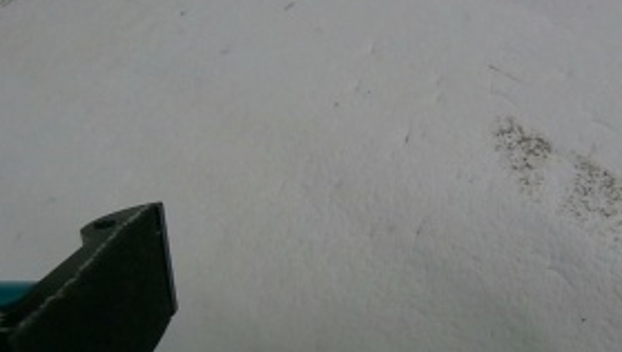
Looking at the spot at column 603, row 290 and the spot at column 442, row 74, the one further back is the spot at column 442, row 74.
The front-to-back separation from the spot at column 614, row 241 back to the spot at column 244, row 30 is 68 millimeters.
A straight line from the spot at column 426, row 317 to the spot at column 442, row 74 would be 87 millimeters long.
The Euclidean distance from the spot at column 302, row 130 to the spot at column 614, row 241 measures 101 millimeters.
The spot at column 426, row 317 appears at a camera distance of 125 millimeters.
Between the spot at column 302, row 130 and the spot at column 134, row 330, the one closer to the camera is the spot at column 134, row 330.
The real-world distance between the spot at column 244, row 30 and the spot at column 134, row 330 is approximately 141 millimeters.
